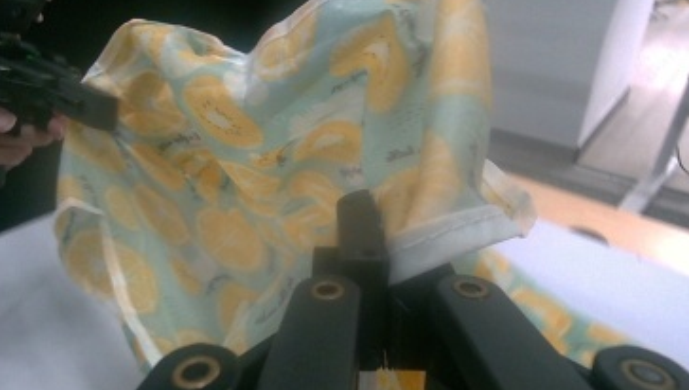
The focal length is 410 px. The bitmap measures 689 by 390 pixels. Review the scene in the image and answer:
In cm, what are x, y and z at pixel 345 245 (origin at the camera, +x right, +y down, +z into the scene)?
(0.0, 1.1, 8.6)

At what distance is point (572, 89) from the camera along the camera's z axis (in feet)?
5.409

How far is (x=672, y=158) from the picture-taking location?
59.70 inches

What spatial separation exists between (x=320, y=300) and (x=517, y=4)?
1892 mm

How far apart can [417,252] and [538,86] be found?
1.851 m

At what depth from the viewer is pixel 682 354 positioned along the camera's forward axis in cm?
32.3

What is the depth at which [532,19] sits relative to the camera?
164.2 centimetres

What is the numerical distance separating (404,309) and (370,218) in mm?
26

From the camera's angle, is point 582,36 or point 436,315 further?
point 582,36

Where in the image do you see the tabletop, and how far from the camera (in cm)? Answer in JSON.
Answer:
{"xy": [40, 343], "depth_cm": 38.5}

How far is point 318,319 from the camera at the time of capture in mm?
65

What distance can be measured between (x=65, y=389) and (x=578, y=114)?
6.002 ft

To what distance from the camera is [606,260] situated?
412 mm

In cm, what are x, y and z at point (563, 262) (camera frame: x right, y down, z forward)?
(21.8, 6.7, 41.2)

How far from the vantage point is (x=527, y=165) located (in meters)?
1.679

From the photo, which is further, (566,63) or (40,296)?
(566,63)

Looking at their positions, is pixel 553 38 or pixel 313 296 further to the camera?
pixel 553 38

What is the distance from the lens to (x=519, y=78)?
1727mm
